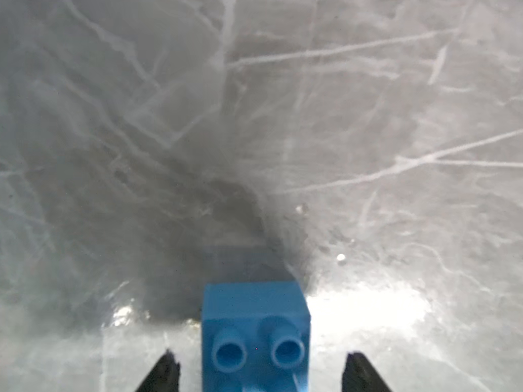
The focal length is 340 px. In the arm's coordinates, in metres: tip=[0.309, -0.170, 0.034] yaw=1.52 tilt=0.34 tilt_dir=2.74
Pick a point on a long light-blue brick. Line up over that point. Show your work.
Long light-blue brick: pixel (254, 377)
Spot straight below the gripper: (267, 370)
Offset right in the image ~ -0.004 m
Offset up in the image ~ -0.002 m
Image right, in the arm's axes = (cos(yaw), sin(yaw)) = (cos(1.52), sin(1.52)) = (0.051, 0.999)
Image up, in the arm's axes = (-sin(yaw), cos(yaw)) = (-0.999, 0.051)
Move = offset right * image right + offset up * image up = -0.004 * (0.051, 0.999) + (-0.002) * (-0.999, 0.051) = (0.002, -0.004) m
Target = tip + move = (0.309, -0.170) + (0.002, -0.004) = (0.311, -0.174) m
Distance to move = sqrt(0.002**2 + (-0.004)**2) = 0.004 m
Lined up already (within 0.02 m)? 0.004 < 0.02, so yes
